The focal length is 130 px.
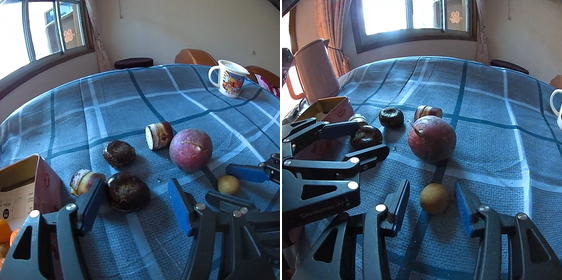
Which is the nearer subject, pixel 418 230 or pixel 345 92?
pixel 418 230

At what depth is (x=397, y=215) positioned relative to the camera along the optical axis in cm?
7.0

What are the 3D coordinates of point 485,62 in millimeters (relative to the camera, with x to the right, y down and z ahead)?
(1044, -1336, 1767)

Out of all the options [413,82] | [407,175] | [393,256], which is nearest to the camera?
[393,256]

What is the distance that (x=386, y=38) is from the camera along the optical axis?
0.927 m

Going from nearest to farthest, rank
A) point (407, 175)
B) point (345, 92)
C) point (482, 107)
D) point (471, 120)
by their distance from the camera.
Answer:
1. point (407, 175)
2. point (471, 120)
3. point (482, 107)
4. point (345, 92)

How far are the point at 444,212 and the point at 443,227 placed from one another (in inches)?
0.60

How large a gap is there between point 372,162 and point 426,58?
0.329 m

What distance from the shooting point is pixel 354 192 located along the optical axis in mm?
69

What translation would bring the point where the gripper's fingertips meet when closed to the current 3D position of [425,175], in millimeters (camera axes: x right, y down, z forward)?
(-7, -7, 13)

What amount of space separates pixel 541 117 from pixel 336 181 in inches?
13.87

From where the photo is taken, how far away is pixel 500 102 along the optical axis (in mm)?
234

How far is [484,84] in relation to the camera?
0.863 ft

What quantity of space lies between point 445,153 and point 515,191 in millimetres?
89

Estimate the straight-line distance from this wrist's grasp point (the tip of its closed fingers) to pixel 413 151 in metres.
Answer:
0.040

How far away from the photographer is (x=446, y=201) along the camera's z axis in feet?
0.321

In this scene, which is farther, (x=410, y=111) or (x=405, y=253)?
(x=410, y=111)

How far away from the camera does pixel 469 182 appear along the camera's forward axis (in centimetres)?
12.7

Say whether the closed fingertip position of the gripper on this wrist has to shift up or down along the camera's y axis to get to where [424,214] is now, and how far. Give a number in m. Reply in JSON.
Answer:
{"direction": "down", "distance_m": 0.024}

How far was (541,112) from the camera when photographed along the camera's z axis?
211mm

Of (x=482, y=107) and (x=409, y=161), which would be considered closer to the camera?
(x=409, y=161)

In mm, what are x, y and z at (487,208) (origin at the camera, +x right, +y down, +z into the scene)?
(43, 44, 70)

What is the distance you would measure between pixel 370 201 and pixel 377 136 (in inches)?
3.11

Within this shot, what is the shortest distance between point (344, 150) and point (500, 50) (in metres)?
2.537

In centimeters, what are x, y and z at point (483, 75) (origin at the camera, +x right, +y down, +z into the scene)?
(14.5, -15.9, 26.8)

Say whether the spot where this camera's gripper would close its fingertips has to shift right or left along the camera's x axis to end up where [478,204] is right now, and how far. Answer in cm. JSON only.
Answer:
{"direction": "right", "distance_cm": 2.8}

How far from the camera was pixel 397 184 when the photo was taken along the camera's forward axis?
0.133 meters
